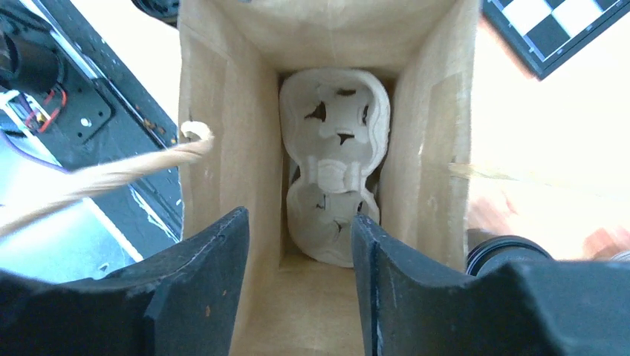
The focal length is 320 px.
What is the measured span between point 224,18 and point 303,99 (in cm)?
15.7

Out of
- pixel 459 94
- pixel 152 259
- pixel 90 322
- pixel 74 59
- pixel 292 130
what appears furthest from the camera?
pixel 74 59

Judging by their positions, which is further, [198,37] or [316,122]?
[316,122]

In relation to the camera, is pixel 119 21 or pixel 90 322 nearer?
pixel 90 322

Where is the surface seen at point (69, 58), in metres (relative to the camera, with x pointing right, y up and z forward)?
(-0.313, 0.153, 0.407)

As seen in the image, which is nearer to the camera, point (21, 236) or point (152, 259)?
point (152, 259)

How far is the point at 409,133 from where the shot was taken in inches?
8.26

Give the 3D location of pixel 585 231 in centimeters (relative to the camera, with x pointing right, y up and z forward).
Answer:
(32.7, -6.6, 37.7)

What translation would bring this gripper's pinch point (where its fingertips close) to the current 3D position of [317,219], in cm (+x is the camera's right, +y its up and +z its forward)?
(1.3, -3.5, 23.5)

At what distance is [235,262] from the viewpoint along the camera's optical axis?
0.126m

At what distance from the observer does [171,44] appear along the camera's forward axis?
0.395m

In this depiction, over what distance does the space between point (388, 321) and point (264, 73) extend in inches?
8.36

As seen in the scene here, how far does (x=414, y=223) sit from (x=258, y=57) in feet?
0.504

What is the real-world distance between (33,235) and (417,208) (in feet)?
1.691

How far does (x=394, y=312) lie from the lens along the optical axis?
0.069m

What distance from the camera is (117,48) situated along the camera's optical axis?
1.315ft

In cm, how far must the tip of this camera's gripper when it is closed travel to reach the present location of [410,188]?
8.5

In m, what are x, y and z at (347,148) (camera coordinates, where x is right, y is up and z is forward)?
(0.036, 0.028, 0.325)

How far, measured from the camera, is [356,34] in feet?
0.601

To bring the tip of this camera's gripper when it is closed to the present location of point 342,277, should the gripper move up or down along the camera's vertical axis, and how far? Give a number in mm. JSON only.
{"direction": "down", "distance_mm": 89}

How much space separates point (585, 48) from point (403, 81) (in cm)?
27.6

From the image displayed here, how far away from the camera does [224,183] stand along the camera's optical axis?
179mm

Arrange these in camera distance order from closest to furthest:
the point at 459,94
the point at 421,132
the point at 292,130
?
the point at 459,94 → the point at 421,132 → the point at 292,130

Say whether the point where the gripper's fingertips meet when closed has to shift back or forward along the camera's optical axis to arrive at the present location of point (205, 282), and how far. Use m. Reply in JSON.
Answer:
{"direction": "back", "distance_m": 0.057}

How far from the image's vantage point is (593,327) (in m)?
0.030

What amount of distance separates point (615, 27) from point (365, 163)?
12.83 inches

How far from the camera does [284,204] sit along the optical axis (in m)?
0.367
